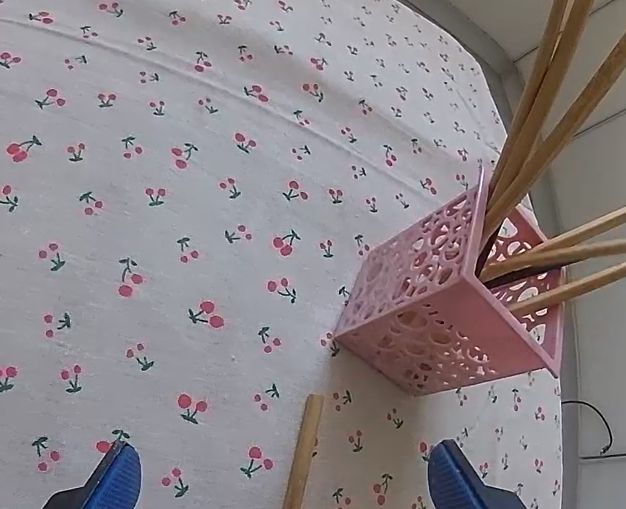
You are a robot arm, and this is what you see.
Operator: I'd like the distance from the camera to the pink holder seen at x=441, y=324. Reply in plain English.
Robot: The range from the camera to the pink holder seen at x=441, y=324 is 200 millimeters.
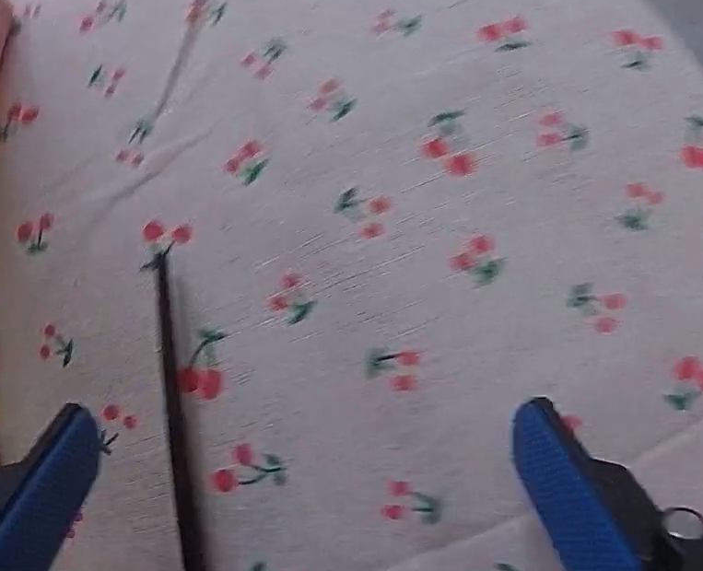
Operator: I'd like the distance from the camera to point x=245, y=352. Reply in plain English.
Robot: The range from the camera to point x=245, y=352 is 139 millimeters.
